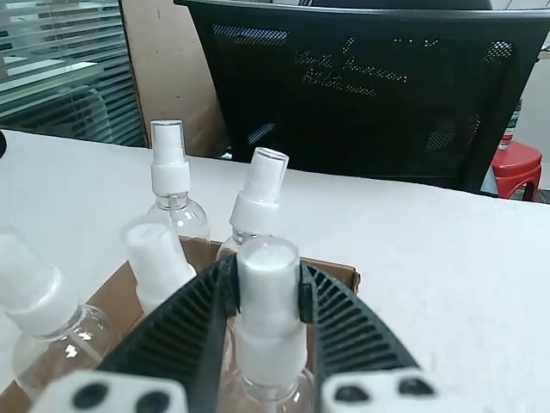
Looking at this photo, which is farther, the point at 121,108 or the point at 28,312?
the point at 121,108

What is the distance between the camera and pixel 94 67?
100.6cm

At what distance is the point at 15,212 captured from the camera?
0.429 m

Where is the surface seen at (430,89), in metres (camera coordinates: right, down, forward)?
(0.195, -0.138, 0.476)

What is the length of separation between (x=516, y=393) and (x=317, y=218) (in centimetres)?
22.1

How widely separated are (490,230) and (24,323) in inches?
15.21

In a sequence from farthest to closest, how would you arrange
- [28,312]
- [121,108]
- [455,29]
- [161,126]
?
1. [121,108]
2. [455,29]
3. [161,126]
4. [28,312]

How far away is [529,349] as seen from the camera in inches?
10.60

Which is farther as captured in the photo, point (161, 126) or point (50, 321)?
point (161, 126)

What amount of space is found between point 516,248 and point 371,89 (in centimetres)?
25.4

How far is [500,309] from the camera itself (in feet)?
0.985

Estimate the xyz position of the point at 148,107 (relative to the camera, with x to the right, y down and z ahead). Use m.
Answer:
(-0.335, -0.258, 1.068)

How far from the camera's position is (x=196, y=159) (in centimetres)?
52.9

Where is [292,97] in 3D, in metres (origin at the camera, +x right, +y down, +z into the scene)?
(0.031, -0.149, 0.557)

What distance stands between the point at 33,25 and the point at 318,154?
726 millimetres

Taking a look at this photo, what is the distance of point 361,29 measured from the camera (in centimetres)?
43.1

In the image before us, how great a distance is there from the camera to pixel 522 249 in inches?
14.05

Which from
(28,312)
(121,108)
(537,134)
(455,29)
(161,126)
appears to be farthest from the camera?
(537,134)

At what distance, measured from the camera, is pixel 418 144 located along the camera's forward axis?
21.69 inches

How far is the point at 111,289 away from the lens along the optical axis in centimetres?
25.3

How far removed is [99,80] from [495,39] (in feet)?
3.070

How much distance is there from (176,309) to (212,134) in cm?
133.1
